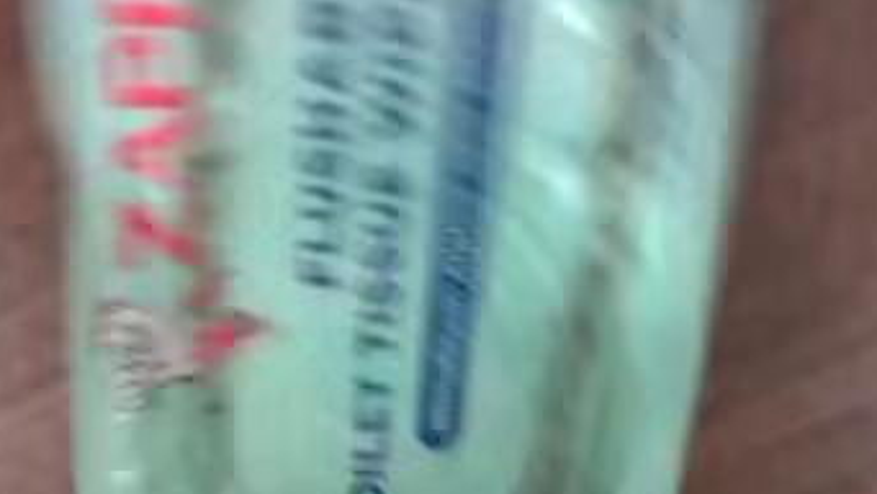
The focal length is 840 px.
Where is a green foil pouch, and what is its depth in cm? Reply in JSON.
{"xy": [394, 91], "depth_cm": 9.8}
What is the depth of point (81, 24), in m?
0.102
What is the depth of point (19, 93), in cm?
10.9
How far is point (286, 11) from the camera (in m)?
0.096
